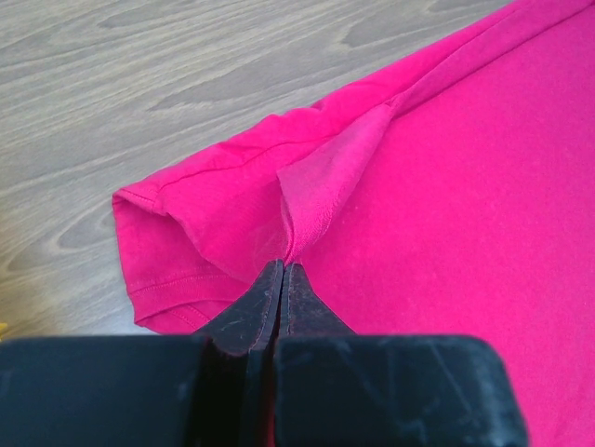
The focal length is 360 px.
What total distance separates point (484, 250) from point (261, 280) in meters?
0.259

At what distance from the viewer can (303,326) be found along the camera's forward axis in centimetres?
8.1

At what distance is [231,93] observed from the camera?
318 mm

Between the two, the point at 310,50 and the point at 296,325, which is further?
the point at 310,50

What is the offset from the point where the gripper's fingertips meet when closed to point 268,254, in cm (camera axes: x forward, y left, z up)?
(11.8, 1.8, -0.3)

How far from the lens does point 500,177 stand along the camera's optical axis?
33.2 centimetres

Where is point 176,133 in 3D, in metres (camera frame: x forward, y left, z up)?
(0.301, 0.103, 0.079)

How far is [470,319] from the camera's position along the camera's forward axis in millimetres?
294

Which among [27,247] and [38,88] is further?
[38,88]

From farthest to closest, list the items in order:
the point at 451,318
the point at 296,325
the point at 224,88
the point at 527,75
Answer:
the point at 527,75 → the point at 224,88 → the point at 451,318 → the point at 296,325

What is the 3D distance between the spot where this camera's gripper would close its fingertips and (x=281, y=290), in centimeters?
4.0

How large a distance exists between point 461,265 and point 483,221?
0.157 ft

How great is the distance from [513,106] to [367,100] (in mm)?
154

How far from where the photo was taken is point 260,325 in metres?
0.082

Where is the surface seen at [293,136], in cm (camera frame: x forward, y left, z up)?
(30.1, 0.6, 7.6)

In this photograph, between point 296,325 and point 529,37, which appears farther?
point 529,37

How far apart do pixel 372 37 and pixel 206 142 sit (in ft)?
0.642

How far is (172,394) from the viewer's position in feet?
0.101

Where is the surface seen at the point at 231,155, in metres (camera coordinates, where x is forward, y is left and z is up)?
(0.287, 0.054, 0.057)

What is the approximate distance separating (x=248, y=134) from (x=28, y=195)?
173 mm

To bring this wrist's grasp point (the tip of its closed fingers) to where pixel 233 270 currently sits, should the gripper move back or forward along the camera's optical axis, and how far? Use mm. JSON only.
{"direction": "forward", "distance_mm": 112}

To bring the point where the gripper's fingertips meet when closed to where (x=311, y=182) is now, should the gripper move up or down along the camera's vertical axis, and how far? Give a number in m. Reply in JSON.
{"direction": "up", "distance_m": 0.049}

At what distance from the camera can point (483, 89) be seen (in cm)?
35.2

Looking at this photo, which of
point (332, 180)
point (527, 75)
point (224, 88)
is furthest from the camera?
point (527, 75)

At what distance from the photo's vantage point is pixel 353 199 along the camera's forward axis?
0.996ft

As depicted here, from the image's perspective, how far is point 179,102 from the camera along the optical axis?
30.8 cm

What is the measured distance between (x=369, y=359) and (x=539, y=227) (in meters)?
0.361
